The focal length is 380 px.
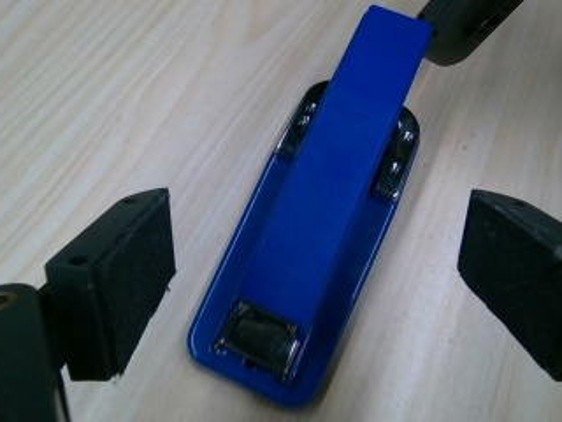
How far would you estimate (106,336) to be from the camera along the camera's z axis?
7.1 cm

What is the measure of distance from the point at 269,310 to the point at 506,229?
0.067 m

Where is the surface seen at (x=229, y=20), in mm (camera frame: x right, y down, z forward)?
(-28, -104, 209)

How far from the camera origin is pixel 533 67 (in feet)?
0.671

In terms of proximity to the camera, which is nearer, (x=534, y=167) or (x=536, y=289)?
(x=536, y=289)

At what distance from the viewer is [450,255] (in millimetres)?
156

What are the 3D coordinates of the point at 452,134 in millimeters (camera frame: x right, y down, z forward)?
(83, -37, 183)

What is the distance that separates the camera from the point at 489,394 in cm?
13.5

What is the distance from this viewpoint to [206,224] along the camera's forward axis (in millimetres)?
158

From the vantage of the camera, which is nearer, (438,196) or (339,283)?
(339,283)

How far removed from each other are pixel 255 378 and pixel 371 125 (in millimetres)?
91

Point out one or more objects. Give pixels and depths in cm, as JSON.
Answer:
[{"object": "stapler", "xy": [332, 211], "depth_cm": 11.6}]

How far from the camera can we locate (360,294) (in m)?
0.148

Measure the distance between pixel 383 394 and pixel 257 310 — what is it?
59 millimetres

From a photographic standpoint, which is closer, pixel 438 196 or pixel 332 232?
pixel 332 232

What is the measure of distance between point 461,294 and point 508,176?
6.5 centimetres

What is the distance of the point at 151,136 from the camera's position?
0.175 metres

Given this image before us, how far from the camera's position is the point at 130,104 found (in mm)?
182
